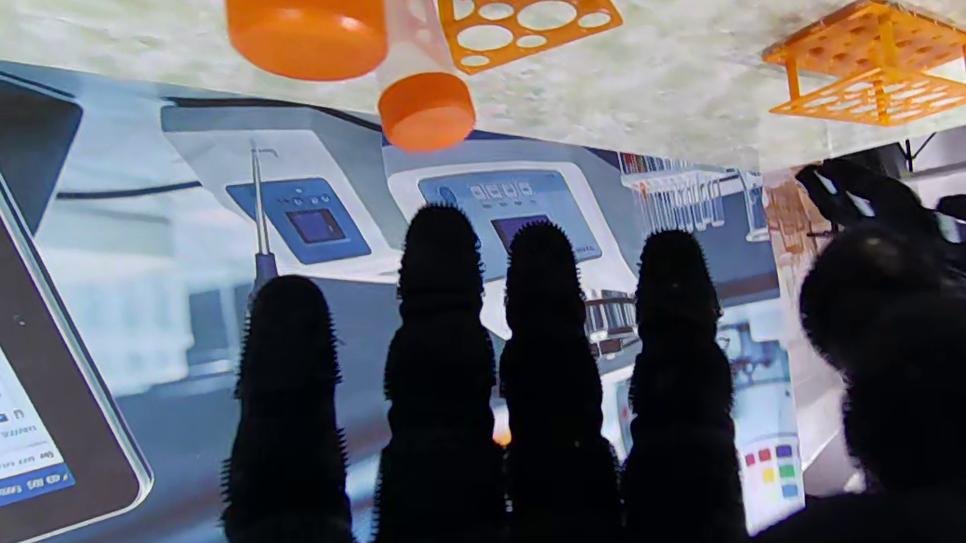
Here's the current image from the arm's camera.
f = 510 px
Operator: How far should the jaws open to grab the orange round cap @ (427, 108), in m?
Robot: 0.032 m.
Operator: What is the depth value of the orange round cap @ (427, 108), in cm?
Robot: 17.7 cm.
